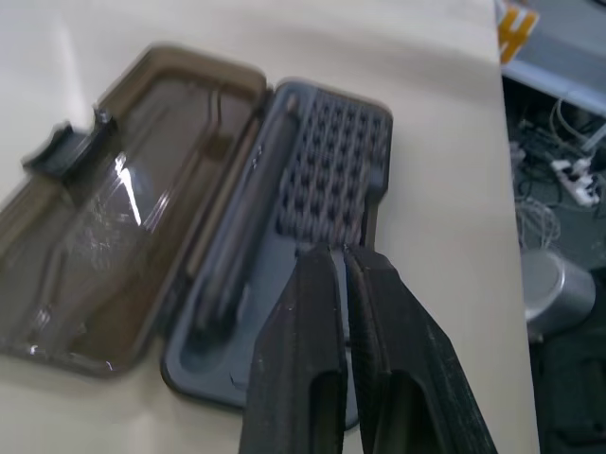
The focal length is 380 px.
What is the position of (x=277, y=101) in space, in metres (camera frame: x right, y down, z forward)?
(-0.015, -0.078, 0.230)

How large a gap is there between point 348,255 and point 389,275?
0.51 inches

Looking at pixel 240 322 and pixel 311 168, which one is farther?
pixel 311 168

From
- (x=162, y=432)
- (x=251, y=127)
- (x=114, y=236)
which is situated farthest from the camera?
(x=251, y=127)

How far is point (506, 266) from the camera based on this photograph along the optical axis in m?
0.212

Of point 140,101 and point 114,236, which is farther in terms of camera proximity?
point 140,101

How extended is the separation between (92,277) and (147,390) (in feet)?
0.179

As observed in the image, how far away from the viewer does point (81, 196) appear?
183mm

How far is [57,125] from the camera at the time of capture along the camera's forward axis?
21.0cm

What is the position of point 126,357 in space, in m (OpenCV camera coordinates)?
(-0.068, 0.050, 0.143)

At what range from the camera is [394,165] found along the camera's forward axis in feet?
0.794

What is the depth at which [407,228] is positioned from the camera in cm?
21.3

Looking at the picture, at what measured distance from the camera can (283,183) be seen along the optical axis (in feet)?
0.648

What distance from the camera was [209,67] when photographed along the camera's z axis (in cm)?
25.2

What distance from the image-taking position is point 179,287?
160mm

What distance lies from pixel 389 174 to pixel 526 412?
13.9 cm

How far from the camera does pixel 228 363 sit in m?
0.144

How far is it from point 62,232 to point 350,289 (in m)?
0.153

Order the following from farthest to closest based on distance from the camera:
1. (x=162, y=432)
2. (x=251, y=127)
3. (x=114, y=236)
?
(x=251, y=127)
(x=114, y=236)
(x=162, y=432)

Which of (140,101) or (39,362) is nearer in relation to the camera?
(39,362)

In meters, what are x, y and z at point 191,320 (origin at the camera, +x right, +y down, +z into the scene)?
(-0.044, 0.037, 0.148)

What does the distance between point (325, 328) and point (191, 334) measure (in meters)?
0.099

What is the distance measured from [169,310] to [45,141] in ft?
0.419
